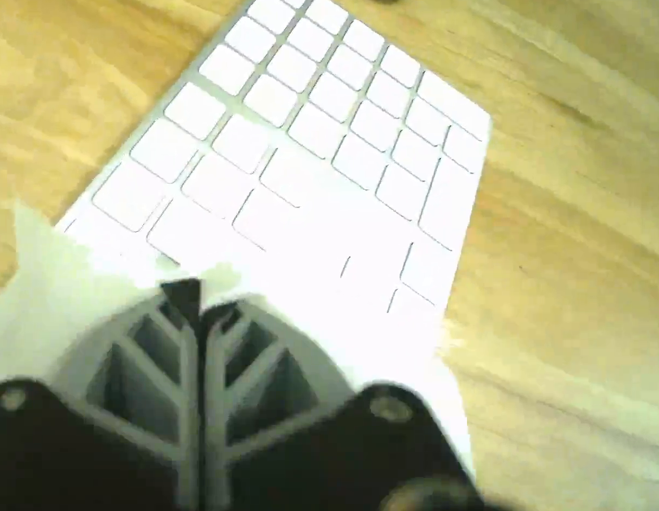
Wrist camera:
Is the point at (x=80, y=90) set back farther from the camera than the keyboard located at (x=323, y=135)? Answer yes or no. No.
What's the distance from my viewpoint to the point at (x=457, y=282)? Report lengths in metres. About 0.20 metres.
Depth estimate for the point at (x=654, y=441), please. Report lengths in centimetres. About 22 centimetres.
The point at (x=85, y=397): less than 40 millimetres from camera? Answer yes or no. No.
